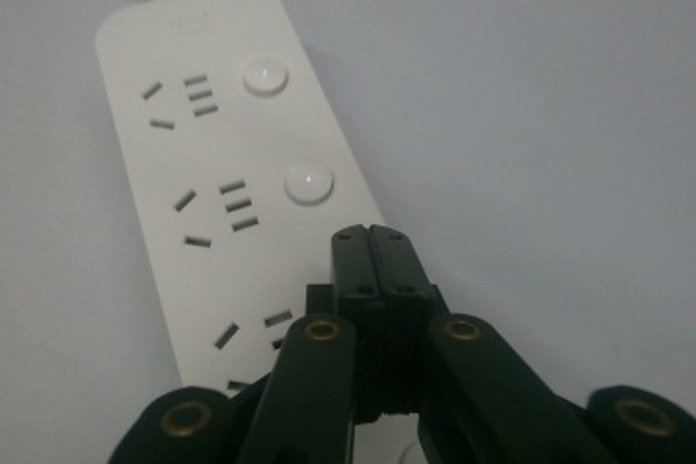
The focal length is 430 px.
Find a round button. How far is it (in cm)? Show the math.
Position in the image: (266, 73)
Endpoints: (244, 77), (287, 77)
Span in pixels = 287 − 244 = 43 px
Actual span ≈ 1.4 cm
Distance = focal length × actual span / span in pixels = 430 × 1.4 / 43 = 14.0 cm
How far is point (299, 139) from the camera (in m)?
0.132
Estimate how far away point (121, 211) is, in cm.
15.4
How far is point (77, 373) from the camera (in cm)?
13.4
